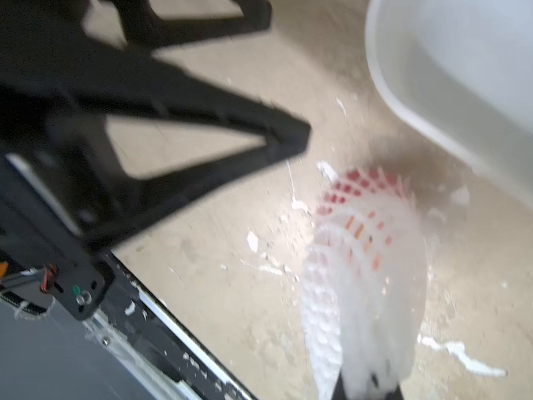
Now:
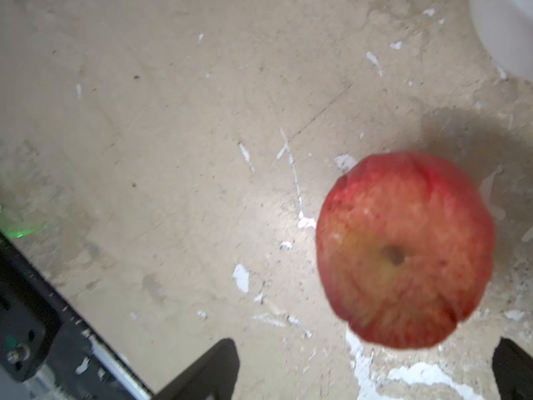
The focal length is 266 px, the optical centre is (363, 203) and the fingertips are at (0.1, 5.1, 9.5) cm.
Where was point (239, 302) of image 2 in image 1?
[250, 258]
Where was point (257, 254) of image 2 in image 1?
[264, 225]
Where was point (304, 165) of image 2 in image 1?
[296, 167]
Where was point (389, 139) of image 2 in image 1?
[349, 153]
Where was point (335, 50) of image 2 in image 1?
[316, 96]
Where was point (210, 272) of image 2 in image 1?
[231, 237]
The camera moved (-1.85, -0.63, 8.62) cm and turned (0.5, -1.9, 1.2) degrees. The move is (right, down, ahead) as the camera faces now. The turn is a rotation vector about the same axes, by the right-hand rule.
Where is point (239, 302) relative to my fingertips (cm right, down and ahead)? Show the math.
Match in image 1: (250, 258)
Lens distortion: small
With the camera's turn undone = (250, 258) rotated by (-0.5, 1.9, -1.2) degrees = (261, 262)
Shift in y = 262 - 302 = -40 px
Pixels from centre = 262 - 203 = 59 px
Depth = (focal length * move down - pixels from centre * move ahead) / shift = (266 * (-0.63) - 59 * 8.62) / (-40) = (-167.58 - 508.58) / (-40) = -676.16 / (-40) = 16.9 cm
Right of the camera ~ -7.9 cm
Down from the camera ~ 5.8 cm
Offset = (right, down, depth) - fingertips = (-7.9, 5.8, 16.9) - (0.1, 5.1, 9.5) = (-8.0, 0.7, 7.4) cm
Would the fingertips close on that exact spot? no
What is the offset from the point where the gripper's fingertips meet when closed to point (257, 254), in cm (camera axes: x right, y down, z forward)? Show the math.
Match in image 1: (264, 225)
Lens distortion: small
With the camera's turn undone = (264, 225) rotated by (-0.5, 1.9, -1.2) degrees = (274, 229)
Shift in y = 229 - 254 = -25 px
Pixels from centre = 229 - 203 = 26 px
Depth = (focal length * move down - pixels from centre * move ahead) / shift = (266 * (-0.63) - 26 * 8.62) / (-25) = (-167.58 - 224.12) / (-25) = -391.7 / (-25) = 15.7 cm
Right of the camera ~ -6.3 cm
Down from the camera ~ 2.8 cm
Offset = (right, down, depth) - fingertips = (-6.3, 2.8, 15.7) - (0.1, 5.1, 9.5) = (-6.4, -2.3, 6.2) cm
Would the fingertips close on that exact spot? no
